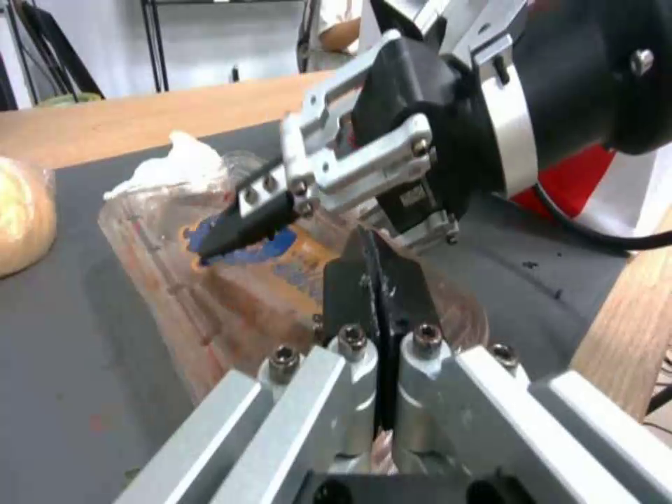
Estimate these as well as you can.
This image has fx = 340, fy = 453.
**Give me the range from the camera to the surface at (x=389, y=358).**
around 10.0 centimetres

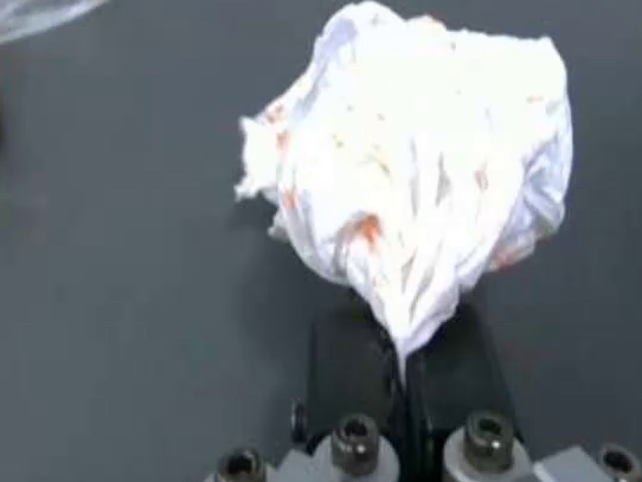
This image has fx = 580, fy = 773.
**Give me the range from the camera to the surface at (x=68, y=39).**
around 19.8 centimetres

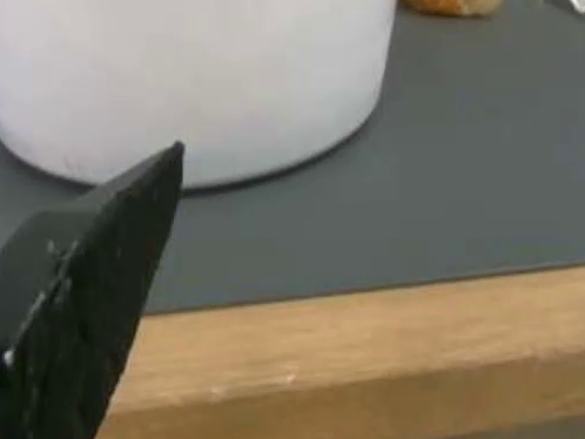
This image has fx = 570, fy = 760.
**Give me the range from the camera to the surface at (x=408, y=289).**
around 18.8 centimetres

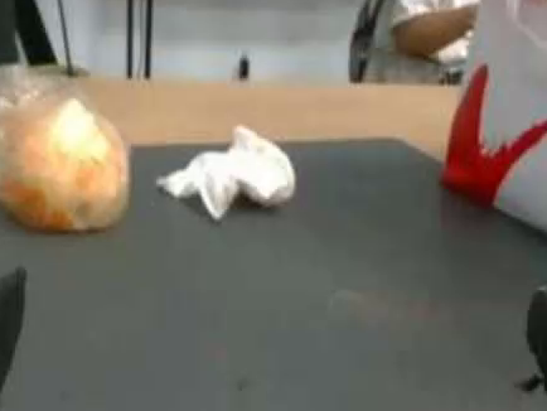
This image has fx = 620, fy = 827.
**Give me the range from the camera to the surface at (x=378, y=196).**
around 52.4 centimetres

